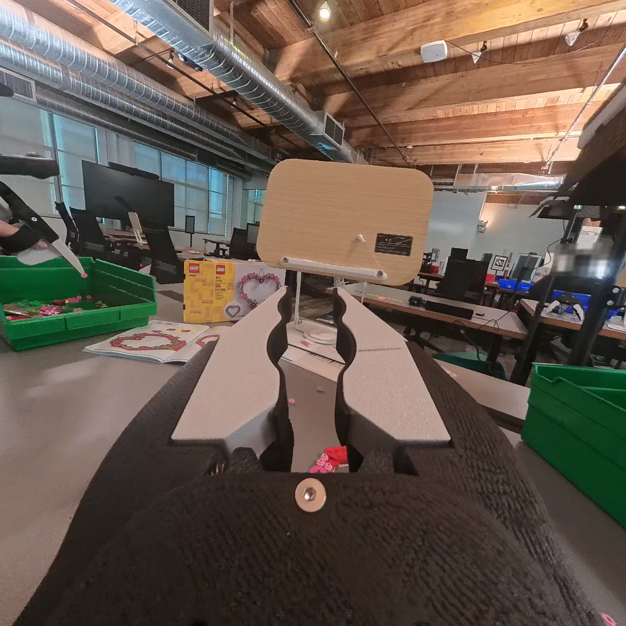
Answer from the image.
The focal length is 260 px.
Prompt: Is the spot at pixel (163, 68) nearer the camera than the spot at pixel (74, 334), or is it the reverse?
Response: The spot at pixel (74, 334).

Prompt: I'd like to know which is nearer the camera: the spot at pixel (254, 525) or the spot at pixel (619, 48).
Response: The spot at pixel (254, 525).

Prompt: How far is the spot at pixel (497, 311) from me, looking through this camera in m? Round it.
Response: 1.9m.

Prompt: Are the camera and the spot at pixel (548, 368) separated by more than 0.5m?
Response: No.

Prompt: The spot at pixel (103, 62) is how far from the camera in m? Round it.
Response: 3.5m.

